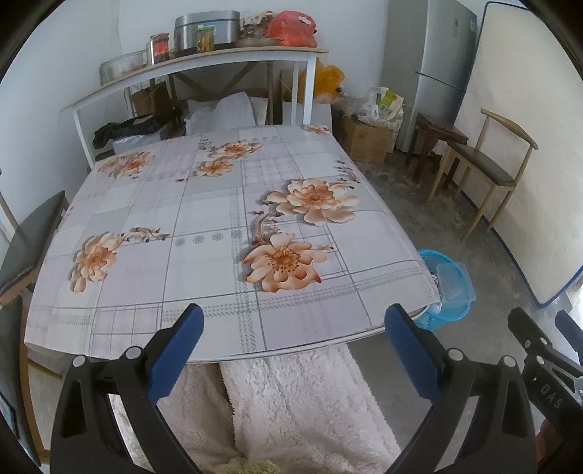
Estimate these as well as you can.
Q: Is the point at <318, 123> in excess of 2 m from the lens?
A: No.
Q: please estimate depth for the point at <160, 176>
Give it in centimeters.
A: Approximately 37.5 cm.
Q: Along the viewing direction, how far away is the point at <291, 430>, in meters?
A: Approximately 0.145 m.
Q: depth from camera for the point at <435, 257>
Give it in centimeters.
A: Approximately 63.8 cm.
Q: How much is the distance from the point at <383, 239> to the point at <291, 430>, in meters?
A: Approximately 0.240 m.
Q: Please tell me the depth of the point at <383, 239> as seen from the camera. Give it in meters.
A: Approximately 0.272 m.
